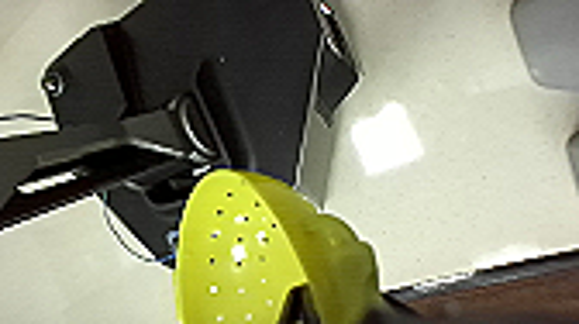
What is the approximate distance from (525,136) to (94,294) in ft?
5.16

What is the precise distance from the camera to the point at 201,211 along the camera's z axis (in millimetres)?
193

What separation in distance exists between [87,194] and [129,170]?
0.198 feet

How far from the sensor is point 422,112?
731mm

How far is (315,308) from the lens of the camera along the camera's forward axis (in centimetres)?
11.9

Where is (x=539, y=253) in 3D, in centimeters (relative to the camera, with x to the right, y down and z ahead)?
(57.9, 21.2, 71.7)

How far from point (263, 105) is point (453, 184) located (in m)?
0.52

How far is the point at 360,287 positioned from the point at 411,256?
2.450 feet

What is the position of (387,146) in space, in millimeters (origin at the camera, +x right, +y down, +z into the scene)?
(244, -38, 768)

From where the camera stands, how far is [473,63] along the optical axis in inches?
26.89

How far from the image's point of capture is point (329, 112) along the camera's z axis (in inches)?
22.49

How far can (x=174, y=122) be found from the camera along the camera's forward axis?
47.6 centimetres

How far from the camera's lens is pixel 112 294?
1.25 meters

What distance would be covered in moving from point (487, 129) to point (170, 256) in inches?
29.40

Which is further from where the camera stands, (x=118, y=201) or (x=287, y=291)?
(x=118, y=201)

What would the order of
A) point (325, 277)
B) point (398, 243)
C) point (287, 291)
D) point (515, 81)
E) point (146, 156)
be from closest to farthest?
point (325, 277), point (287, 291), point (146, 156), point (515, 81), point (398, 243)

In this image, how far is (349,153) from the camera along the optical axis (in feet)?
2.62

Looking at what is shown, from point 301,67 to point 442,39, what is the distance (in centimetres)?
40.4

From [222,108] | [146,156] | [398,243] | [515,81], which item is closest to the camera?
[146,156]

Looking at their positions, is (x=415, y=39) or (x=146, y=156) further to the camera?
(x=415, y=39)

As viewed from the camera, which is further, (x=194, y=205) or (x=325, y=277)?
(x=194, y=205)

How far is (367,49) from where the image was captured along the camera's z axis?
2.412ft

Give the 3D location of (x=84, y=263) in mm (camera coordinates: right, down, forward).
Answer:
(-826, 412, 1256)
